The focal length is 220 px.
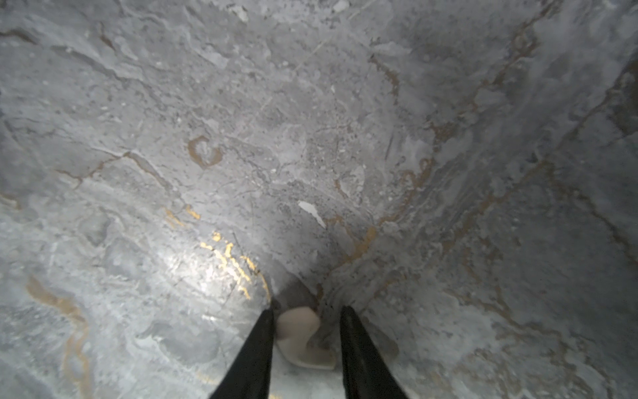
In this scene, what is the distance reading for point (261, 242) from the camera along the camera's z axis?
95 millimetres

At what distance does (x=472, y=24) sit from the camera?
8.9cm

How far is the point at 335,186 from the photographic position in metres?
0.093

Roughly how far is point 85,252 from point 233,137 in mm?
79

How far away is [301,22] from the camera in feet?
0.292

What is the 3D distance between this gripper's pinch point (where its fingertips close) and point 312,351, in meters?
0.014

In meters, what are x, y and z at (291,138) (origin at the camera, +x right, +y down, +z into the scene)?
(-0.007, -0.022, 0.092)

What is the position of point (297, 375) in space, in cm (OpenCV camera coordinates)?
(-0.5, 7.5, 9.9)

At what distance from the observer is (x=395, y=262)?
0.095 metres

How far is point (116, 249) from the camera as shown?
0.095m

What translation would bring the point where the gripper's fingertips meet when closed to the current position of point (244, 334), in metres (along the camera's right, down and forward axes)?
(-0.029, 0.006, 0.002)

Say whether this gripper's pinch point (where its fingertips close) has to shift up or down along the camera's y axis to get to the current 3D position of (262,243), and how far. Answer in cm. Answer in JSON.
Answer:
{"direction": "up", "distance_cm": 3.2}

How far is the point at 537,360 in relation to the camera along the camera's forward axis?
0.098 metres

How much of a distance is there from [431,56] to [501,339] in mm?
117

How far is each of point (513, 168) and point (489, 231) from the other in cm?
2.6

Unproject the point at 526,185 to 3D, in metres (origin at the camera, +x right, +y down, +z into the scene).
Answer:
(0.091, -0.004, 0.093)

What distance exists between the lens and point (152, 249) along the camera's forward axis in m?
0.095

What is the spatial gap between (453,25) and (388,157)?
0.180 ft

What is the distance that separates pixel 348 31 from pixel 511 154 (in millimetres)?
82

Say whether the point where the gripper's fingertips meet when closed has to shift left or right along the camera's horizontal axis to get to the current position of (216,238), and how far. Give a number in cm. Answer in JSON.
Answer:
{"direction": "left", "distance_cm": 4.0}

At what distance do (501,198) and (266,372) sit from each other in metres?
0.112

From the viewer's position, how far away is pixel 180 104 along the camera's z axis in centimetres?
9.1
